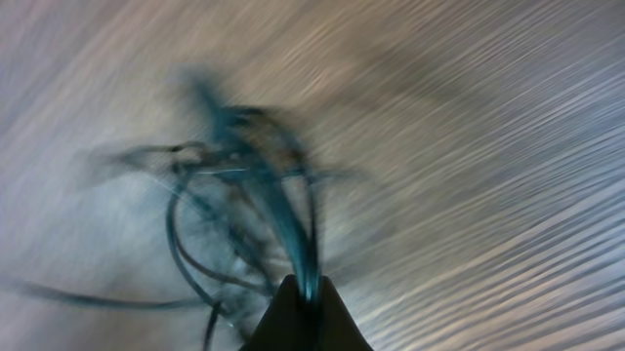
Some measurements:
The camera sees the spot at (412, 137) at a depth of 17.3 cm.
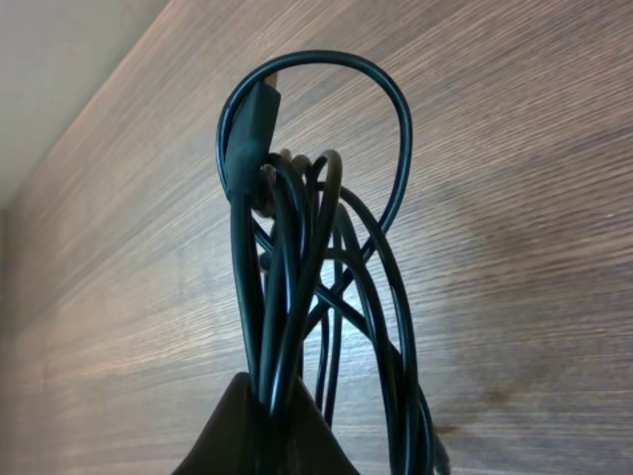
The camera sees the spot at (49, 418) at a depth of 56.1 cm.
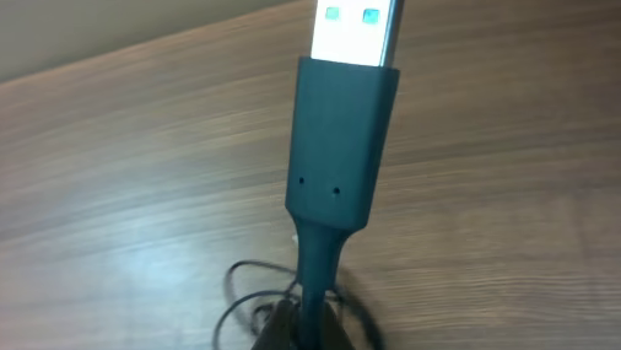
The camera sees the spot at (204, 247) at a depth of 41.9 cm.
